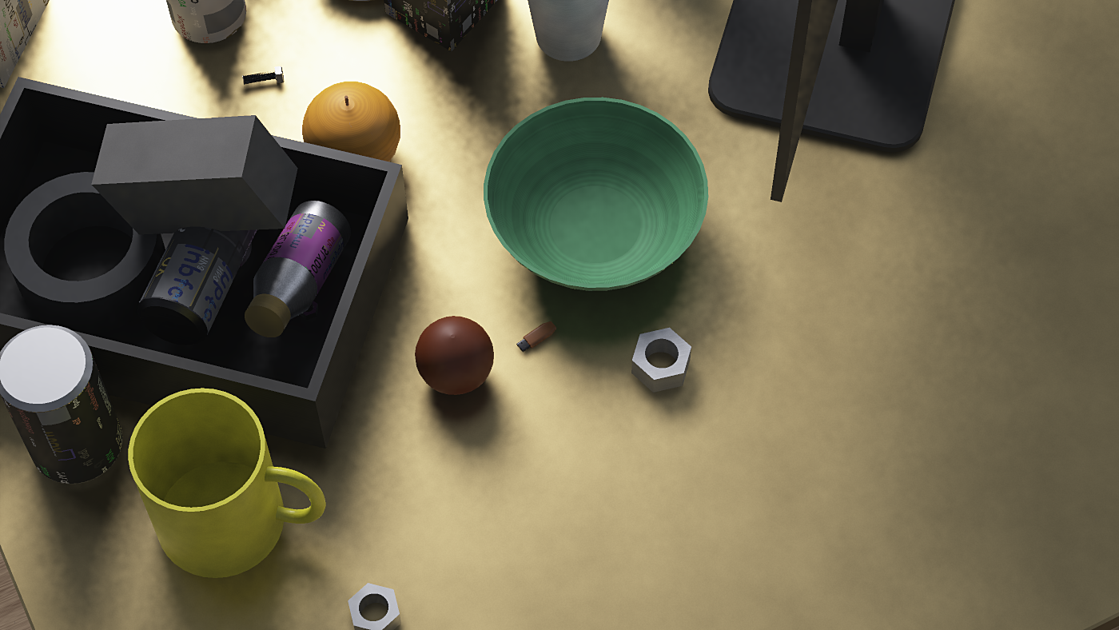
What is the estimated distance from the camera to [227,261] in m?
1.610

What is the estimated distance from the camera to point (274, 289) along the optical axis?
62.79 inches

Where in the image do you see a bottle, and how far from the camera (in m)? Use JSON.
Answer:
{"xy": [296, 267], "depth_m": 1.605}

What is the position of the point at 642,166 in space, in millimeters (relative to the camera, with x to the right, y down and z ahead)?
(63, -113, 1704)

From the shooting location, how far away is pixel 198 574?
1558mm

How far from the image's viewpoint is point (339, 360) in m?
1.584

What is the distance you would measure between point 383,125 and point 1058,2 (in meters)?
0.555

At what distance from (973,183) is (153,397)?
636 mm

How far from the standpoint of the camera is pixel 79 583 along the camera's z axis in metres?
1.558

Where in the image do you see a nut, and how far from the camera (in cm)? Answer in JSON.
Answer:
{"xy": [663, 344], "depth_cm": 163.4}

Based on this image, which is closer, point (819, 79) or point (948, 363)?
point (948, 363)

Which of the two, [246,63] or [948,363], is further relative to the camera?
[246,63]

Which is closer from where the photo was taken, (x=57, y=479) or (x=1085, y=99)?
(x=57, y=479)

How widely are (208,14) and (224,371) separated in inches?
13.16

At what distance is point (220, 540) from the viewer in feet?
4.943

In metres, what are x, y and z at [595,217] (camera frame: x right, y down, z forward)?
(0.027, -0.073, 1.695)

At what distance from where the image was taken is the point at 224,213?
1587 millimetres

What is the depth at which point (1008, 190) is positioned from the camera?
1709mm

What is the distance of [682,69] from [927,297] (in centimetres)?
27.1
